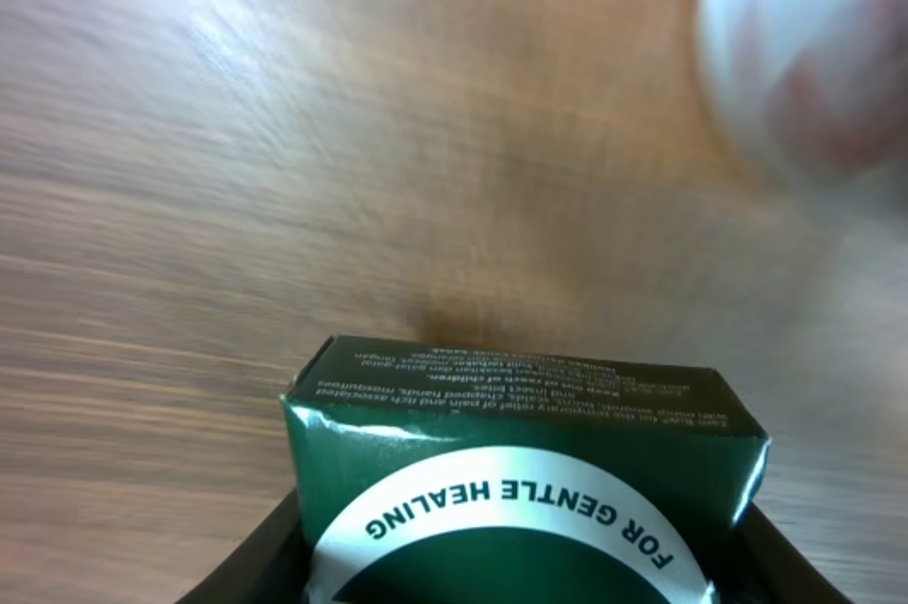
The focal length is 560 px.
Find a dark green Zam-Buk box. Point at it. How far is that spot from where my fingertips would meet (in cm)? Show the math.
Where the fingertips would meet: pixel (512, 504), depth ≈ 9.5 cm
Dark green Zam-Buk box: pixel (528, 483), depth ≈ 6.7 cm
Forward = object depth − fingertip depth = 6.7 − 9.5 = -2.8 cm
Right of the fingertips ≈ 0.2 cm
Down from the fingertips ≈ -1.2 cm
Distance = √(forward² + right² + down²) = √((-2.8)² + 0.2² + (-1.2)²) = 3.1 cm
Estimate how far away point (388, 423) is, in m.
0.066
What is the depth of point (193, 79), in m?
0.106
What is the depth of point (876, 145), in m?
0.124
